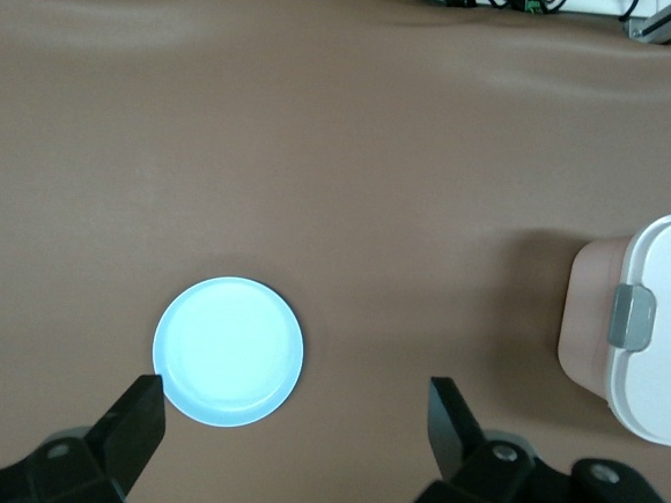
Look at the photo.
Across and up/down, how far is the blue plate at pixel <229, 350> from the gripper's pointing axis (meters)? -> 0.111 m left, 0.124 m down
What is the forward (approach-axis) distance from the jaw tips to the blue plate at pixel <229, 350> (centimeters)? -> about 39.8 cm
